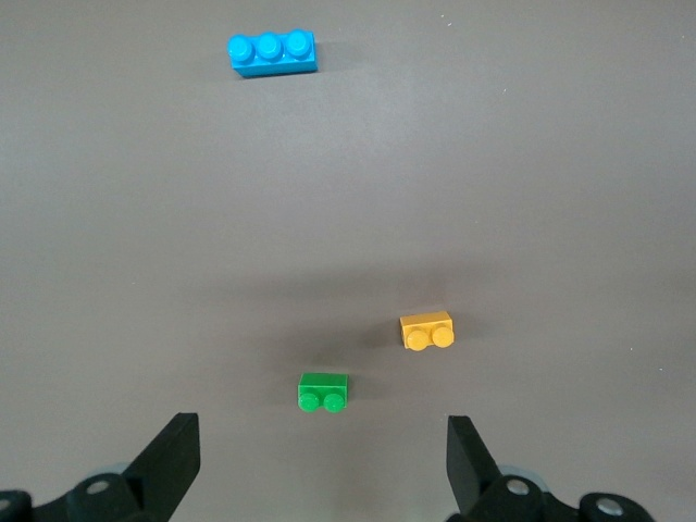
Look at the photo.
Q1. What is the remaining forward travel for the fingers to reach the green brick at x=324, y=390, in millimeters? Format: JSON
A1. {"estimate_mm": 371}

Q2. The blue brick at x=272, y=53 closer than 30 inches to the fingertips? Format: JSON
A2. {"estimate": true}

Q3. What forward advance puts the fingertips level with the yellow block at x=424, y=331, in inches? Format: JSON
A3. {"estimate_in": 14.0}

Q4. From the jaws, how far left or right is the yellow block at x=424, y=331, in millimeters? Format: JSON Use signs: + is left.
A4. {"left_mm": -101}

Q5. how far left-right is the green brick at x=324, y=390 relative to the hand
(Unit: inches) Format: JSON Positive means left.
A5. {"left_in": 1.0}

